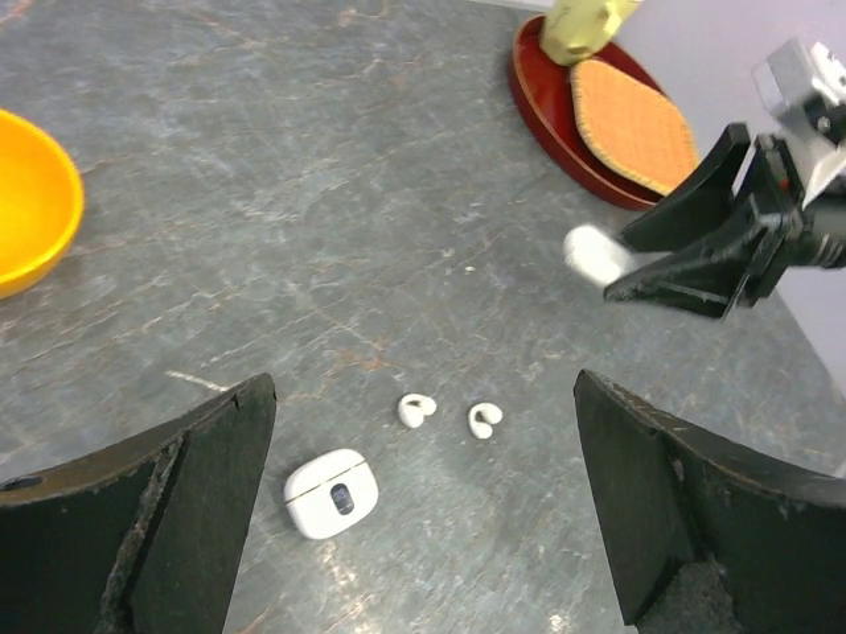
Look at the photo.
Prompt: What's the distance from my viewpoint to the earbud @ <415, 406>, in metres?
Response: 0.37 m

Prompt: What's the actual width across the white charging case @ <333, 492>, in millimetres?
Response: 52 mm

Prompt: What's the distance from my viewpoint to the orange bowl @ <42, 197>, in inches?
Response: 11 in

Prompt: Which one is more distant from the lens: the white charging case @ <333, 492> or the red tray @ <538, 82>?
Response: the red tray

